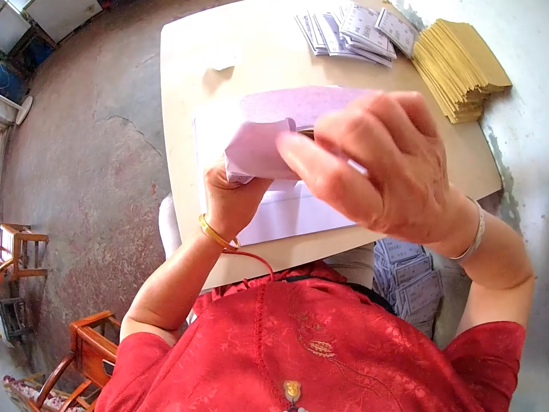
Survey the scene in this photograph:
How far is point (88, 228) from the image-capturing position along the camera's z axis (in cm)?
112.7

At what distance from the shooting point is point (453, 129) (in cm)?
46.7

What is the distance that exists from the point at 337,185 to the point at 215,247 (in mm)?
219

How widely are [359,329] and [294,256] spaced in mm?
212

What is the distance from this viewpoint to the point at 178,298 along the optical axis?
0.29 metres

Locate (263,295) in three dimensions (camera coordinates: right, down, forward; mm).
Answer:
(-14, 114, 294)

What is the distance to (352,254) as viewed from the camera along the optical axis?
55.1 centimetres

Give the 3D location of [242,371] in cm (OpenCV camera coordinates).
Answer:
(-2.9, 15.0, 18.1)

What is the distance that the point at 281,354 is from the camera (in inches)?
7.90

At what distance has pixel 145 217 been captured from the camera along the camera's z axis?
1.11m

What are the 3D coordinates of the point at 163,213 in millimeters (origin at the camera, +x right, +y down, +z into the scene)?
(-292, 16, 587)

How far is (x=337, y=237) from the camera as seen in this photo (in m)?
0.42

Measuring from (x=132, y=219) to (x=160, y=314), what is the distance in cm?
101.1

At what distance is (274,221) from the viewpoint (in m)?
0.41

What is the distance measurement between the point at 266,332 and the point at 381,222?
0.18 m

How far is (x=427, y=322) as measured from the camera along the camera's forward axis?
2.832 ft
